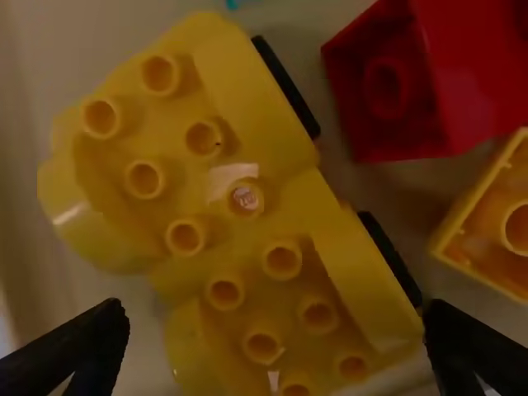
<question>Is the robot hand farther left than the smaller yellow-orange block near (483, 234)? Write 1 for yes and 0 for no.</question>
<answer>1</answer>
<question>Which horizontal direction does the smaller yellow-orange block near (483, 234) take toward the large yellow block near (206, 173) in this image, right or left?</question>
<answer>left</answer>
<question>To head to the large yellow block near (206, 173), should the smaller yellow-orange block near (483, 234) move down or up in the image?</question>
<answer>up</answer>
